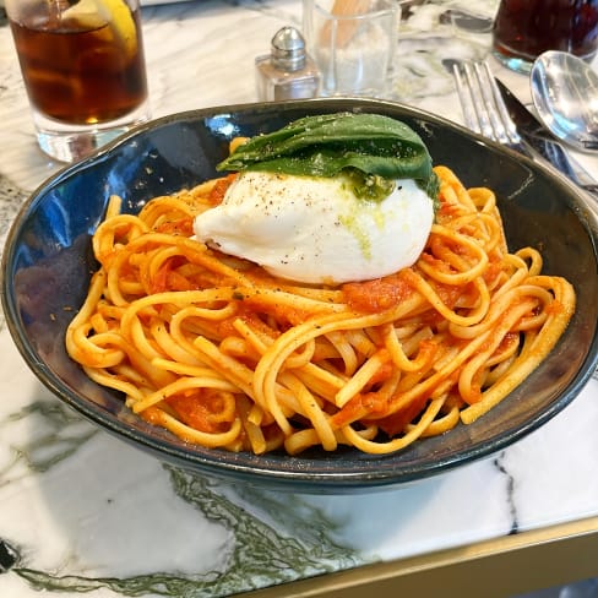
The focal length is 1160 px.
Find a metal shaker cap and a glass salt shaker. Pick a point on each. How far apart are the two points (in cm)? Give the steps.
Metal shaker cap: at (288, 49), depth ≈ 66.3 cm
Glass salt shaker: at (287, 69), depth ≈ 66.9 cm
Gap in the image plane ≈ 1.0 cm
Depth gap = 66.9 - 66.3 = 0.6 cm
Distance = √(gap in the image plane² + depth gap²) = √(1.0² + 0.6²) = 1.2 cm
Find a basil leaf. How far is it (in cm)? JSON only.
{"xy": [337, 150], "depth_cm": 47.2}
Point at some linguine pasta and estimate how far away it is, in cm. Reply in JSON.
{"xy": [313, 336], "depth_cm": 47.1}
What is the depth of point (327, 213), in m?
0.471
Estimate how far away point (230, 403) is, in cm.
47.5
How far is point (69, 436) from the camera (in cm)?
49.2
